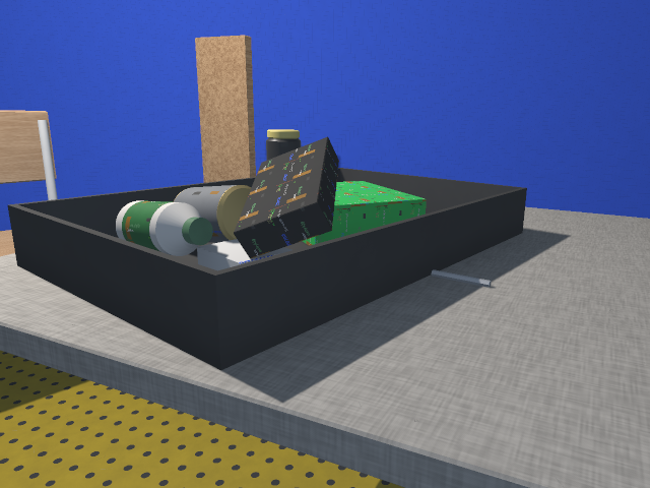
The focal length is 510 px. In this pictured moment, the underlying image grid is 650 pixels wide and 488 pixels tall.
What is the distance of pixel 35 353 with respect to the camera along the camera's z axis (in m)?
0.463

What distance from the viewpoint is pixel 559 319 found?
471mm

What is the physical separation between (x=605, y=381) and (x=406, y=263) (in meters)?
0.245

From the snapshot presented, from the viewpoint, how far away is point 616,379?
36.2 cm

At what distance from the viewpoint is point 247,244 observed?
53.9cm

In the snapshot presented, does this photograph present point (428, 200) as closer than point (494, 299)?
No

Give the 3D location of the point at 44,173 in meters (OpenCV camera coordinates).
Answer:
(-0.960, -0.242, 1.823)

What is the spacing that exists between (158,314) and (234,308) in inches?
3.38

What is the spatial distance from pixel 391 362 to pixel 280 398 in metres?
0.095

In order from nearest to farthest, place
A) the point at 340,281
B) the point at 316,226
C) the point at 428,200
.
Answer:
the point at 340,281 → the point at 316,226 → the point at 428,200

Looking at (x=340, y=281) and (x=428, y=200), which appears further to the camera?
(x=428, y=200)

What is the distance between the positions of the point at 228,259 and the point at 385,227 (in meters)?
0.172

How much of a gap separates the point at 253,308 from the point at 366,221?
13.85 inches

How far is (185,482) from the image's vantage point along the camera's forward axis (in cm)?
124.8

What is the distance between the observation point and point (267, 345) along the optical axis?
16.52 inches

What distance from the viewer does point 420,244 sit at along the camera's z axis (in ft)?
1.889

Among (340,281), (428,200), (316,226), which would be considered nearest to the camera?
(340,281)

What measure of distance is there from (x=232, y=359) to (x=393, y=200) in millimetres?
412

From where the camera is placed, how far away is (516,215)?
2.565ft

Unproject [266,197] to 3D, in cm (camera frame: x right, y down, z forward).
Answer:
(-6.4, -5.1, 56.8)

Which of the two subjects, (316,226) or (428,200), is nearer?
(316,226)

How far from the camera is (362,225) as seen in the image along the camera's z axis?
722 mm

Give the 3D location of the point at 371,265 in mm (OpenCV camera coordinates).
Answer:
(47, 22, 509)
